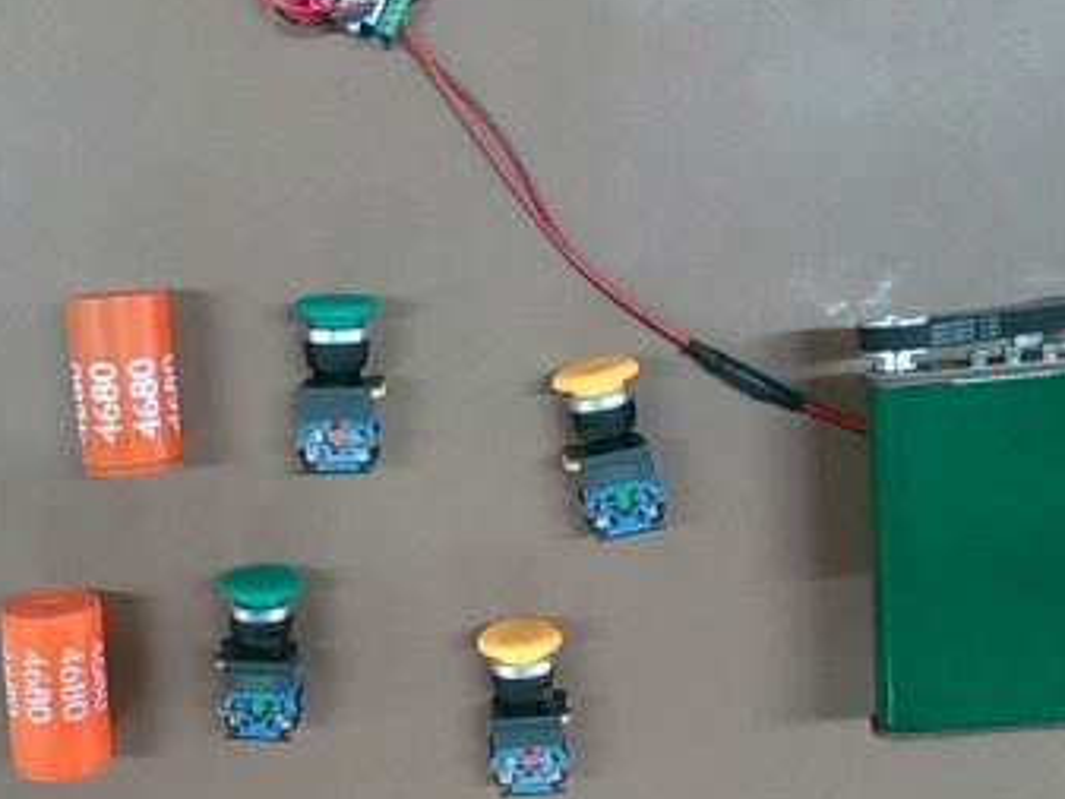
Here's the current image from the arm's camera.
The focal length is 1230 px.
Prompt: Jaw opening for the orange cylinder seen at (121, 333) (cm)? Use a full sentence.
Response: The orange cylinder seen at (121, 333) has a width of 4.4 centimeters.

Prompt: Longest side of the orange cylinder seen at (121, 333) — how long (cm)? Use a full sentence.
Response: The object referred to as the orange cylinder seen at (121, 333) is roughly 8.1 centimeters long.

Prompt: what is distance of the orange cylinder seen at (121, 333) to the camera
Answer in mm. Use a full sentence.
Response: The camera sees the orange cylinder seen at (121, 333) at a depth of 534 millimeters.

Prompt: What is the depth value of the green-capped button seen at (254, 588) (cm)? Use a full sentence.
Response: Measured from the camera, the green-capped button seen at (254, 588) is 56.1 centimeters away.

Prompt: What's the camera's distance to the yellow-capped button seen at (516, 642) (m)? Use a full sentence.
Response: The yellow-capped button seen at (516, 642) has a depth from the camera of 0.559 meters.

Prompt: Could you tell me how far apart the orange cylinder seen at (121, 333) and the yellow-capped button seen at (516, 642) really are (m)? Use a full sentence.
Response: Between the orange cylinder seen at (121, 333) and the yellow-capped button seen at (516, 642), the distance is 0.225 meters.

